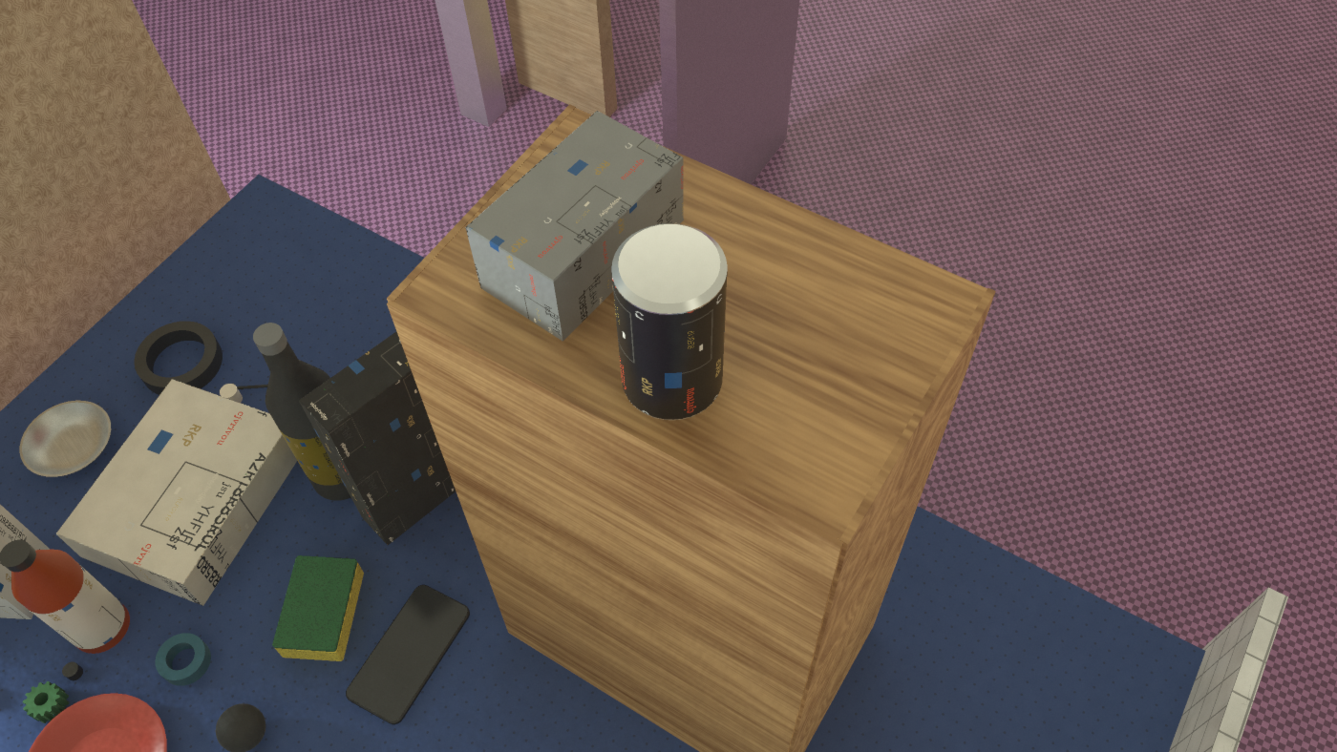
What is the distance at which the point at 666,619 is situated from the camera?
961mm

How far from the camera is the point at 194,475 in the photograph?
135.5 cm

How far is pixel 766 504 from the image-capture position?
69.5 cm

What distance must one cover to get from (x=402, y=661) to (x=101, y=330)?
67.1 centimetres

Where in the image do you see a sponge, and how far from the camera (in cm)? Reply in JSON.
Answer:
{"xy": [318, 608], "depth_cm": 128.9}

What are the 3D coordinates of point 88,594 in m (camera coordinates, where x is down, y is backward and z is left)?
(0.237, -1.232, 0.629)

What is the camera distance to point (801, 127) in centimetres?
293.4

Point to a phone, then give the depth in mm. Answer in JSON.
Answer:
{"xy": [408, 654], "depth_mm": 1288}

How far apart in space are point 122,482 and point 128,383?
207 millimetres

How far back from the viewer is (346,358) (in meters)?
1.525

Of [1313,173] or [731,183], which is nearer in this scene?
[731,183]

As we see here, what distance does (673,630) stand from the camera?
970mm

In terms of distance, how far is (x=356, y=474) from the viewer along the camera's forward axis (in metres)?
1.230

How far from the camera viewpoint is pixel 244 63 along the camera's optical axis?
3103 mm

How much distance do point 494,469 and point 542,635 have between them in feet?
1.228

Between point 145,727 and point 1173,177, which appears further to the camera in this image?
point 1173,177

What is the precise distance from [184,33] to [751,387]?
9.742ft

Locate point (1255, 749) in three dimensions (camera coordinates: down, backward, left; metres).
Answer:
(0.675, -2.051, -1.059)

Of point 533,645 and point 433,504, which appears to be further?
point 433,504
